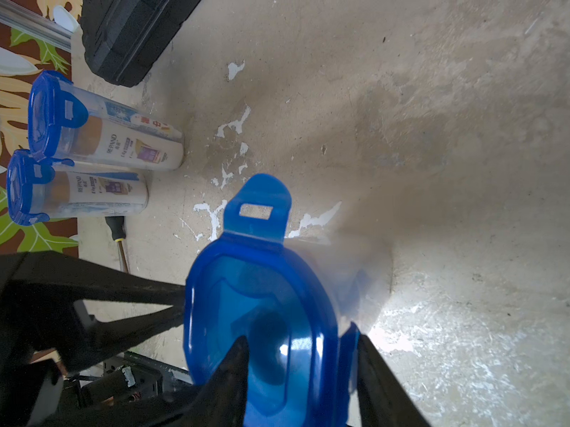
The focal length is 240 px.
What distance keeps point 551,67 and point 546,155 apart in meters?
0.054

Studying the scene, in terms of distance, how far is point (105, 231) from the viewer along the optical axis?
1.747ft

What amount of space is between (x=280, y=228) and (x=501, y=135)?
178mm

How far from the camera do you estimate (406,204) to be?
197 millimetres

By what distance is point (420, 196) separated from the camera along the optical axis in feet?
0.627

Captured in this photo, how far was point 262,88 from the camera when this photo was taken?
0.287m

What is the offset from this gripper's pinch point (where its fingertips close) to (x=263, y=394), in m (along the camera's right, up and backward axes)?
(-0.015, -0.018, -0.003)

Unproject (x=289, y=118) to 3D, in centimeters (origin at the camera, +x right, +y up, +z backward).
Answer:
(0.6, 9.7, -26.4)

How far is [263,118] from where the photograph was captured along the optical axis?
0.938 ft

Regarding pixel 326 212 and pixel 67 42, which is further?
pixel 67 42

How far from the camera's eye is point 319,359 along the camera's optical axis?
0.080 meters

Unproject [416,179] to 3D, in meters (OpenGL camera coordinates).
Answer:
(0.110, 0.026, -0.193)

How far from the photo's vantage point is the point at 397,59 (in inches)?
7.92

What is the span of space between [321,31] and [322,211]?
0.171m

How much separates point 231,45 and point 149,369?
49.0 centimetres

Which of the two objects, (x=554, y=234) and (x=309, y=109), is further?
(x=309, y=109)

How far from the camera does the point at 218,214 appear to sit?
33.1 centimetres

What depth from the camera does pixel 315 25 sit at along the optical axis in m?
0.246

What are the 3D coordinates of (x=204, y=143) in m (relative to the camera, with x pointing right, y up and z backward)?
(-0.112, 0.092, -0.346)

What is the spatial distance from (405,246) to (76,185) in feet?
1.392

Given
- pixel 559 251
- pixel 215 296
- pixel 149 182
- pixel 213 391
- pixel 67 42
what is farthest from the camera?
pixel 67 42

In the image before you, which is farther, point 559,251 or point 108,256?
point 108,256

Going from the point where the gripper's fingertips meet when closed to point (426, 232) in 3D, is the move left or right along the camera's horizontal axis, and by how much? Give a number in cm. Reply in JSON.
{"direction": "right", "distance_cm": 10.9}

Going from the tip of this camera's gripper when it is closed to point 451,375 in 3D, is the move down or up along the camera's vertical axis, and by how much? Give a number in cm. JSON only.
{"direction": "down", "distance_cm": 6.7}

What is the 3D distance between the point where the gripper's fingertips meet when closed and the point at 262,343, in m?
0.016

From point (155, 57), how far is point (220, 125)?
0.655ft

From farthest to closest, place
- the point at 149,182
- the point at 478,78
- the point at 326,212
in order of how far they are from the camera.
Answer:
the point at 149,182 > the point at 326,212 > the point at 478,78
